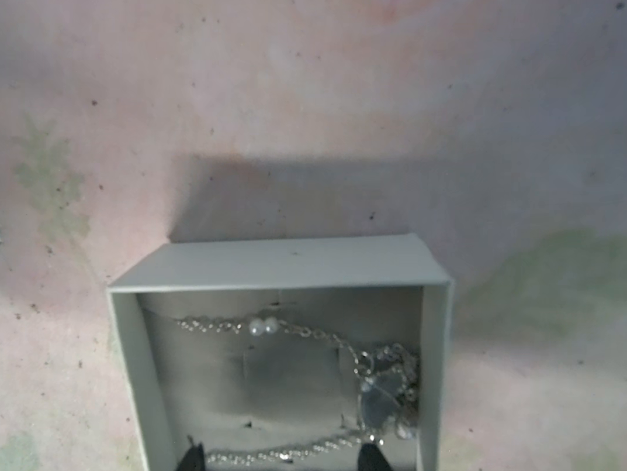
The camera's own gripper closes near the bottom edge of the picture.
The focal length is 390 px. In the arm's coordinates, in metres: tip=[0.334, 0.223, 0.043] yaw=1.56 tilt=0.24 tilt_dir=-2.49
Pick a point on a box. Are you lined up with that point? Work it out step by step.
Box: pixel (231, 391)
Where the gripper would land: (289, 387)
Gap right in the image ≈ -0.019 m
Gap up in the image ≈ -0.003 m
Image right, in the arm's axes = (cos(yaw), sin(yaw)) = (cos(1.56), sin(1.56)) = (0.011, 1.000)
Image up, in the arm's axes = (-sin(yaw), cos(yaw)) = (-1.000, 0.011)
Move = gap right * image right + gap up * image up = -0.019 * (0.011, 1.000) + (-0.003) * (-1.000, 0.011) = (0.003, -0.019) m
Target = tip + move = (0.334, 0.223) + (0.003, -0.019) = (0.337, 0.204) m
Distance to move = sqrt(0.003^2 + (-0.019)^2) = 0.019 m
Lined up (within 0.02 m)? 0.019 < 0.02, so yes
